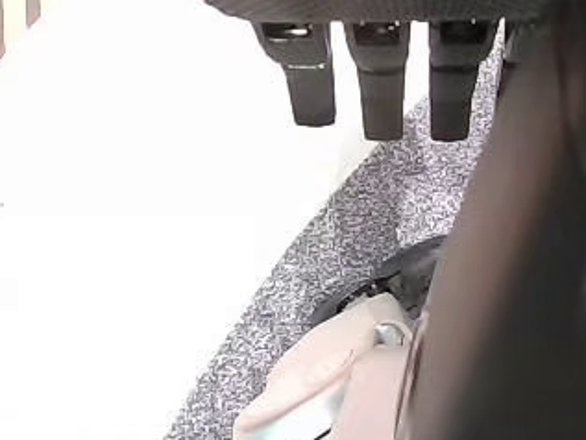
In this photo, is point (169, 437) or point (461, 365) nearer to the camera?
point (461, 365)

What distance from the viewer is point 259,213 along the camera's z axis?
0.665 metres

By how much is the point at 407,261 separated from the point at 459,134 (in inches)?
18.17

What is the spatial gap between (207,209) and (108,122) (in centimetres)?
16.5

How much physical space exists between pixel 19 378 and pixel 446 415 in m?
0.703

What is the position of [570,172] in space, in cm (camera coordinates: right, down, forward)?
(3.2, -0.5, 5.9)

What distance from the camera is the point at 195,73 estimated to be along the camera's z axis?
2.293ft

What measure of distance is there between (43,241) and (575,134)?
73.7 cm

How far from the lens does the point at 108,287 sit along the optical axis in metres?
0.701

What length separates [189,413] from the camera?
0.665 m

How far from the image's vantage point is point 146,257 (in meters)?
0.694

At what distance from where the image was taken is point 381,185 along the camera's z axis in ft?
2.089

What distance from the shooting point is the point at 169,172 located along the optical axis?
0.695 meters

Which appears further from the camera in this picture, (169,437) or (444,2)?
(169,437)

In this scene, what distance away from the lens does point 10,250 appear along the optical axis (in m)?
0.733

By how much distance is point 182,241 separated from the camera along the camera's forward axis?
2.246 feet

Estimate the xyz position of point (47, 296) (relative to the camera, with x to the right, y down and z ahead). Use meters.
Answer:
(-0.271, 0.084, 0.717)

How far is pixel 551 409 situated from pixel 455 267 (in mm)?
25

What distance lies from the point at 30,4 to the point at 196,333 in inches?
18.08

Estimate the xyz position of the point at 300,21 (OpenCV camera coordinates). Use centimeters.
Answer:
(0.1, -3.2, 8.9)
